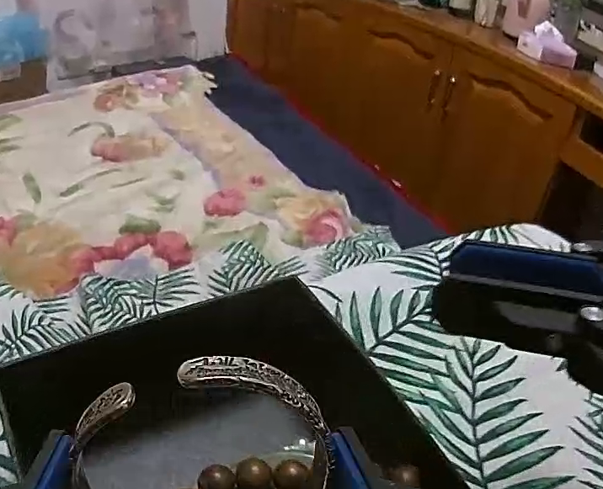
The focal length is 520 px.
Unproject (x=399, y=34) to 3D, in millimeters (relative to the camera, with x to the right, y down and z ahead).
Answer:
(314, -631, 1460)

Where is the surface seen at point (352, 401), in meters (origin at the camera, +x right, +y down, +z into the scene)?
(0.021, 0.060, 0.196)

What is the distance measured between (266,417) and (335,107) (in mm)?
1644

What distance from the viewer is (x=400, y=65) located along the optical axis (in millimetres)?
1487

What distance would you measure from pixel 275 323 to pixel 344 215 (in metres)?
0.675

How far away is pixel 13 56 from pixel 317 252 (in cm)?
141.4

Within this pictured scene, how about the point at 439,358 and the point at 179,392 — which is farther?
the point at 439,358

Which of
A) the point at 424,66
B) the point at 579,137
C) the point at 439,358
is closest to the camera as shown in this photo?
the point at 439,358

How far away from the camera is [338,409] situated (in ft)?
0.667

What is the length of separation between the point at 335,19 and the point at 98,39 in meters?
0.893

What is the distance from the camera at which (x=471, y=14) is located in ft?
5.123

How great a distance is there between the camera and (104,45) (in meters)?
1.804

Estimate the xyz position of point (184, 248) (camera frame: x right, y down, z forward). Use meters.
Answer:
(-0.167, 0.005, 0.733)

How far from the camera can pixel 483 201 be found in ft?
4.549

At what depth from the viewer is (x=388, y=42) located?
1.497 m

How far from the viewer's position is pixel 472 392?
257 mm

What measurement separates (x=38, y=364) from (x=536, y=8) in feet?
5.237

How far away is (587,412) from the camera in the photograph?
0.260m

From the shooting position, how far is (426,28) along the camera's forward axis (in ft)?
4.519

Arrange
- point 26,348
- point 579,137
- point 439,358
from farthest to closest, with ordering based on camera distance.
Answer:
point 579,137, point 26,348, point 439,358

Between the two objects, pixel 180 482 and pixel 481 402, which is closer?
pixel 180 482

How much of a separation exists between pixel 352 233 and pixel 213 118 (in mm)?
487

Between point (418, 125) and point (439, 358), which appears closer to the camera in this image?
point (439, 358)
